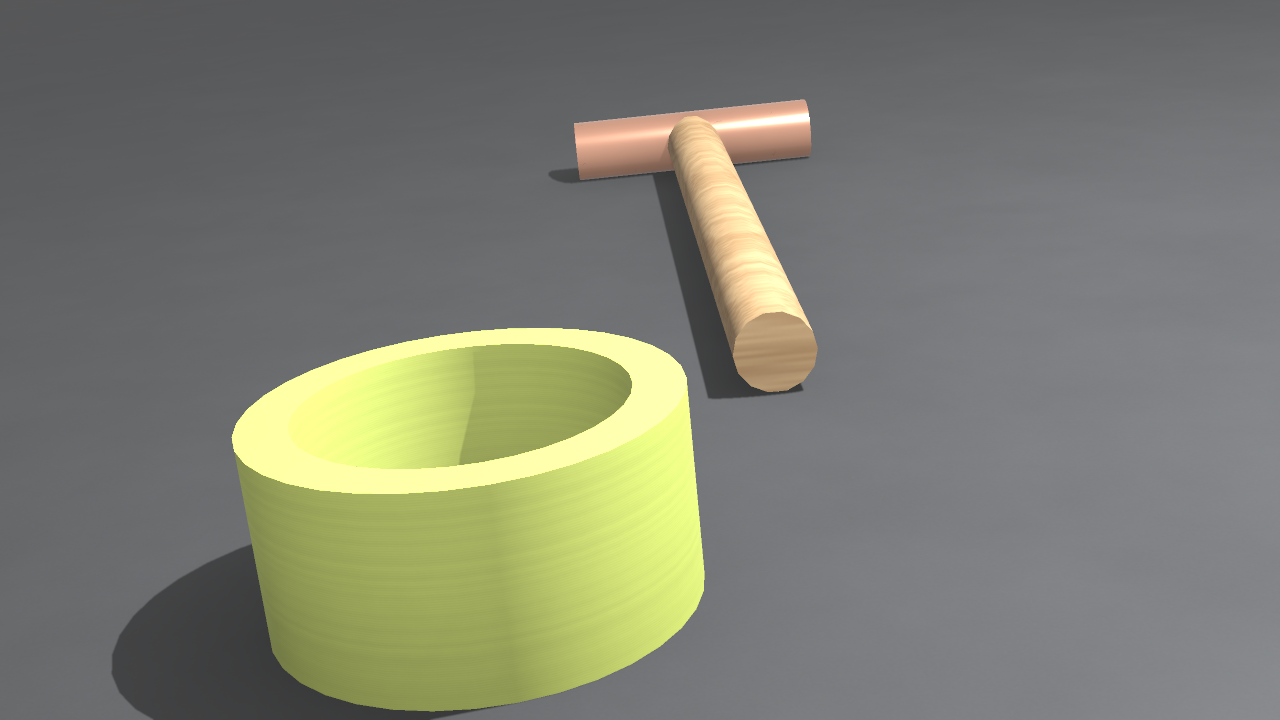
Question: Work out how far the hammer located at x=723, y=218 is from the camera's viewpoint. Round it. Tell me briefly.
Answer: 58 cm.

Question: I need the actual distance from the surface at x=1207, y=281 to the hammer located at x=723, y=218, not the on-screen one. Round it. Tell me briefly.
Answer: Around 17 cm, point to point.

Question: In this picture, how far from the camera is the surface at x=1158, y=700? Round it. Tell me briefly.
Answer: About 31 cm from the camera.

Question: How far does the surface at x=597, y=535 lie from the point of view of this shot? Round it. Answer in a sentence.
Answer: I'd estimate 33 cm.

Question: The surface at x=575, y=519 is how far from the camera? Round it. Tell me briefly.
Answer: 32 cm from the camera.

